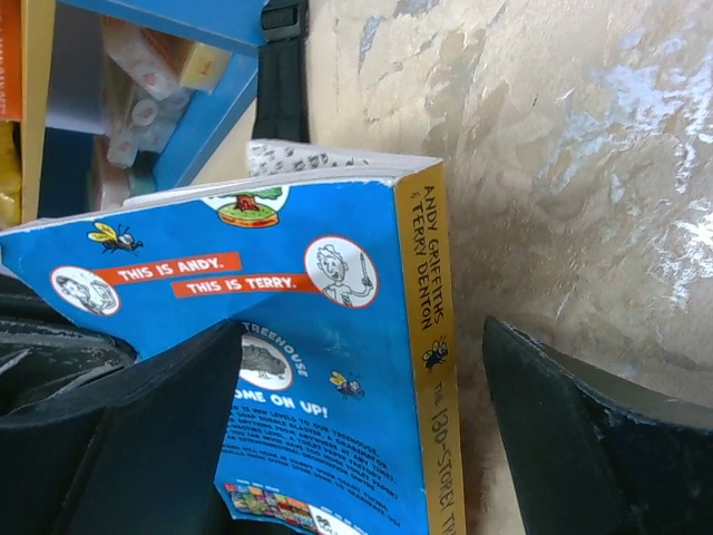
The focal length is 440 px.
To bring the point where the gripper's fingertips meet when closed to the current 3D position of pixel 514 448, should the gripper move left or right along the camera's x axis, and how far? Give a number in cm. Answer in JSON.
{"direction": "right", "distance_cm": 4.1}

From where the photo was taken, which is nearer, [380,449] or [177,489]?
[177,489]

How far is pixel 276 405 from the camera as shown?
0.171 meters

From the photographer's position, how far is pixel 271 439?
187 mm

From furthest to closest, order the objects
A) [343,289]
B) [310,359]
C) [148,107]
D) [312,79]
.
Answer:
[148,107] → [312,79] → [310,359] → [343,289]

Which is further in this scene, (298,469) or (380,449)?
(298,469)

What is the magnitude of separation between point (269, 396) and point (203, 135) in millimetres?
311

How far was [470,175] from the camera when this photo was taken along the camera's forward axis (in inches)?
7.30

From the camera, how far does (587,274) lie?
14.9cm

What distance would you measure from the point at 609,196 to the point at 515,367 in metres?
0.069

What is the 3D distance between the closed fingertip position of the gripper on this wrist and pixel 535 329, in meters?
0.067

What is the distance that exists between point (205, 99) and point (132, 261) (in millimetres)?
306

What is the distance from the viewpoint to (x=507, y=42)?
0.555 ft

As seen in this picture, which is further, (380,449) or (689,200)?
(380,449)

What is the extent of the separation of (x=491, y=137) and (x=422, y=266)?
0.091m

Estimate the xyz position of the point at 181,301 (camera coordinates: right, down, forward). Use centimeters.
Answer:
(-6.1, 0.9, 14.4)

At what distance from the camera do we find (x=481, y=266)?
7.17 inches

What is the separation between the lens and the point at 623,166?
13.9 cm

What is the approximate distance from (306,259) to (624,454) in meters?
0.082

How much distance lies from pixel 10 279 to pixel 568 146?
8.38 inches

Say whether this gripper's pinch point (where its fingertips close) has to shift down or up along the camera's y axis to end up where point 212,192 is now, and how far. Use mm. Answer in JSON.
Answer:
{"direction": "up", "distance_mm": 40}

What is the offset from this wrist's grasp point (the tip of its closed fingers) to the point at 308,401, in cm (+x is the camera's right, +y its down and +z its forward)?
(-2.0, 2.9, 1.2)

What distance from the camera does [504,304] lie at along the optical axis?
0.174m

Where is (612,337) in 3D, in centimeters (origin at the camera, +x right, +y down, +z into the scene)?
(8.1, 2.1, 14.3)

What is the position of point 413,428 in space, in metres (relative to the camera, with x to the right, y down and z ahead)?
(0.015, 0.048, 0.135)

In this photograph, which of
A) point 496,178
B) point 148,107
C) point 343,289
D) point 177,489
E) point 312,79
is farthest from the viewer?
point 148,107

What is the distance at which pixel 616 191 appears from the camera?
0.140 meters
